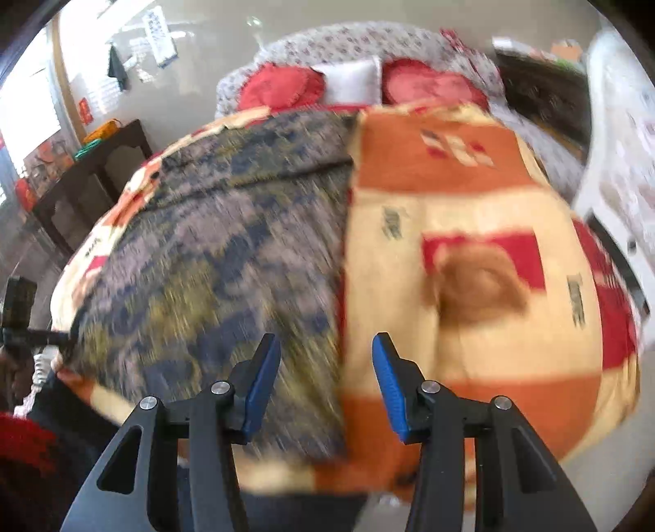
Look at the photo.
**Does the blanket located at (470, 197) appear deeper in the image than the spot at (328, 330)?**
yes

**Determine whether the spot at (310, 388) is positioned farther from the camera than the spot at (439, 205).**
no

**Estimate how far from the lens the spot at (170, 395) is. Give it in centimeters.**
15.4 centimeters

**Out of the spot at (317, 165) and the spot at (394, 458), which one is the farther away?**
the spot at (317, 165)

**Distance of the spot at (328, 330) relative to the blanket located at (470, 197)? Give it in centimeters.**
27.5 centimeters

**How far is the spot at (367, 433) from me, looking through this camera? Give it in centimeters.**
14.9 centimeters

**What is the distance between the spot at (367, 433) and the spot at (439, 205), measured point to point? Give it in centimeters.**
28.7 centimeters

